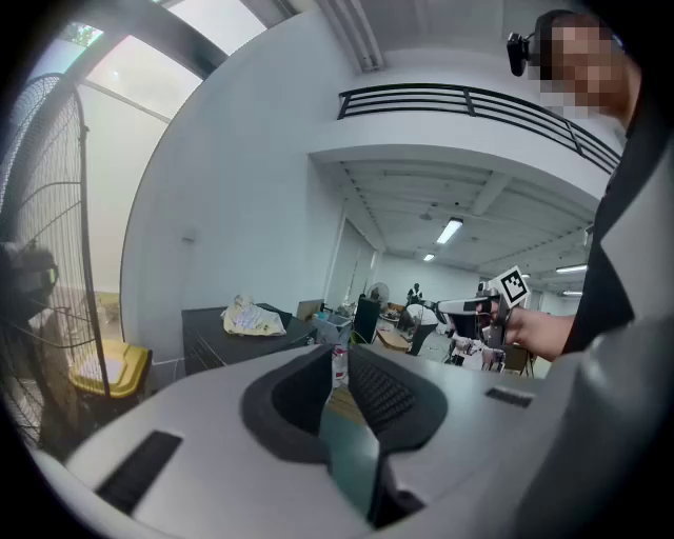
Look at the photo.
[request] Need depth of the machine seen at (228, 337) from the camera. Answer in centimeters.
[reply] roughly 56.7 centimeters
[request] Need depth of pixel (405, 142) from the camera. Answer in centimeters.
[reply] roughly 106.9 centimeters
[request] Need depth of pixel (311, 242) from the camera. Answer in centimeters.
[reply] roughly 195.4 centimeters
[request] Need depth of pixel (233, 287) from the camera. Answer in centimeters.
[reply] roughly 112.9 centimeters
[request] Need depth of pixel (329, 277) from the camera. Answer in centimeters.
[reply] roughly 250.5 centimeters
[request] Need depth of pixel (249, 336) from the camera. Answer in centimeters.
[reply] roughly 63.5 centimeters
